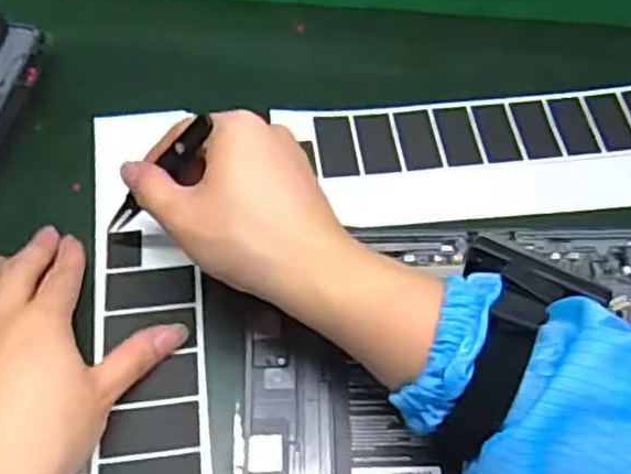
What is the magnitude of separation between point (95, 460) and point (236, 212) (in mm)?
145

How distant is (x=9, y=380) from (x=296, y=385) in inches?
5.26

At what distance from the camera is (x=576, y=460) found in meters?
0.275

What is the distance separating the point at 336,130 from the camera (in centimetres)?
47.8

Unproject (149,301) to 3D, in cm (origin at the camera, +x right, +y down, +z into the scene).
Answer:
(-9.2, 3.6, 41.5)

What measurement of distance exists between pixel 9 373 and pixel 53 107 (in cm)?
22.3

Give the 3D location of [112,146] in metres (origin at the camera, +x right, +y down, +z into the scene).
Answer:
(-0.125, -0.056, 0.465)

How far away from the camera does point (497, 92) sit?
49.2cm

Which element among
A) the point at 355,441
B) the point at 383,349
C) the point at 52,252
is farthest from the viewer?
the point at 52,252

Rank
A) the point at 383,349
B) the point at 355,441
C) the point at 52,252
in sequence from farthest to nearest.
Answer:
the point at 52,252 → the point at 355,441 → the point at 383,349

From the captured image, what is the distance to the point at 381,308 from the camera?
12.29 inches

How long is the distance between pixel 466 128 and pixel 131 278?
0.758 feet

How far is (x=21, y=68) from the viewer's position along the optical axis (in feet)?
1.534

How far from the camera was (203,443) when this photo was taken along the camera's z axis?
374 mm

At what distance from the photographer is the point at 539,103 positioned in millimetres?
493

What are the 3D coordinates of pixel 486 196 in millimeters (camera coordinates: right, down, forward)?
(105, -24, 447)

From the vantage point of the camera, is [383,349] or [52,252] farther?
[52,252]

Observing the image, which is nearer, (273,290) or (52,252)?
(273,290)

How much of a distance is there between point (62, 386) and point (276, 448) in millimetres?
104

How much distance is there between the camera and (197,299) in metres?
0.416

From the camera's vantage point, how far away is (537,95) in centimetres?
49.7

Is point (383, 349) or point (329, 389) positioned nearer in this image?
point (383, 349)

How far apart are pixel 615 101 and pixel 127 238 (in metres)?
0.333
